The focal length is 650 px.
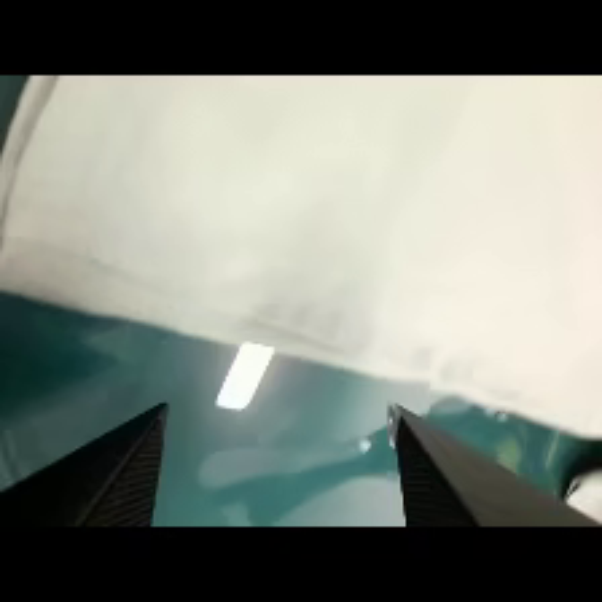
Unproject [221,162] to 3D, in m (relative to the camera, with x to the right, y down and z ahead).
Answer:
(-0.016, -0.040, 0.174)

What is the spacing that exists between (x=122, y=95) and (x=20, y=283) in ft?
0.168

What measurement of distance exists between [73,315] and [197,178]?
0.159 feet

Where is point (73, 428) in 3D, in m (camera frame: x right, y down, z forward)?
(-0.058, 0.033, 0.180)

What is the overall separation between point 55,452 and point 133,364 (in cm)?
3.2

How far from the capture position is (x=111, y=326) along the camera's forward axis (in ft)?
0.573

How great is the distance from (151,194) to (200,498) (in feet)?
0.358

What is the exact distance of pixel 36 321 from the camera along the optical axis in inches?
6.36

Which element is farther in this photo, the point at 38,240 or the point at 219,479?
the point at 219,479

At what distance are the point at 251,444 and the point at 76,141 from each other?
121mm

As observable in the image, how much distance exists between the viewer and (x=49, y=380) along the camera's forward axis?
0.170 m

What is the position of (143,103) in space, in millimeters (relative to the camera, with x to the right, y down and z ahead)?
(-33, -50, 156)

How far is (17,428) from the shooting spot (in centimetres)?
17.0

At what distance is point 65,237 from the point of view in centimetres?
15.7

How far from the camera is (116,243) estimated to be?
0.166 meters

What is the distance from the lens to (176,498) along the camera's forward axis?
0.214 metres

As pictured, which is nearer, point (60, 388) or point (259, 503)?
point (60, 388)

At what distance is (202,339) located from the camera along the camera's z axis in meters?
0.195

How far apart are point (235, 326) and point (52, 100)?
8.5cm

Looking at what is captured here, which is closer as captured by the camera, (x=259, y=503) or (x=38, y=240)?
(x=38, y=240)

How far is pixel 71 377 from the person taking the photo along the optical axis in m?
0.173
